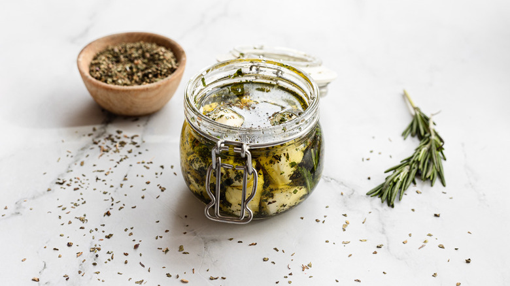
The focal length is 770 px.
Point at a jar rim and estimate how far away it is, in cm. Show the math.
Position in the image: (251, 131)
Edge pixels: (184, 102), (318, 105)
Span in the image = √((318 − 184)² + (105 − 102)²) = 134 px
Actual span ≈ 9.0 cm
Distance from the camera = focal length × actual span ÷ span in the image = 770 × 9.0 ÷ 134 = 51.7 cm
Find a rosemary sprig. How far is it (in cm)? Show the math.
Position in the image: (415, 161)
Edge pixels: (390, 206), (433, 122)
Span in the image = √((433 − 390)² + (206 − 122)²) = 94 px
Actual span ≈ 7.5 cm
Distance from the camera = focal length × actual span ÷ span in the image = 770 × 7.5 ÷ 94 = 61.4 cm
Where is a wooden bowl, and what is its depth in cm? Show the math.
Position in the image: (132, 93)
Edge pixels: (80, 74), (179, 81)
Span in the image = √((179 − 80)² + (81 − 74)²) = 99 px
Actual span ≈ 8.4 cm
Distance from the camera = focal length × actual span ÷ span in the image = 770 × 8.4 ÷ 99 = 65.3 cm
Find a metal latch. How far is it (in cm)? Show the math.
Position in the image: (246, 172)
Edge pixels: (229, 222), (231, 141)
Span in the image = √((231 − 229)² + (222 − 141)²) = 81 px
Actual span ≈ 5.4 cm
Distance from the camera = focal length × actual span ÷ span in the image = 770 × 5.4 ÷ 81 = 51.3 cm
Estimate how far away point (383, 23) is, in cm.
82.6
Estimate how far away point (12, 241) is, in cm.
54.7
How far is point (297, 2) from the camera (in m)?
0.863
